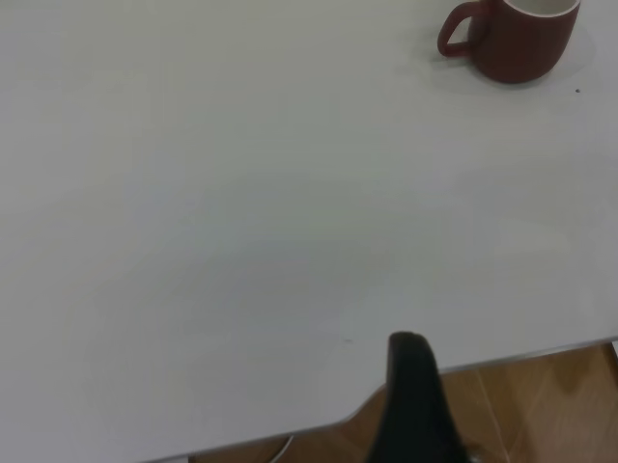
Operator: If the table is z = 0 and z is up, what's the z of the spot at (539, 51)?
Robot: about 4.6 centimetres
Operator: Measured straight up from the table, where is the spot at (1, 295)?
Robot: about 0.0 centimetres
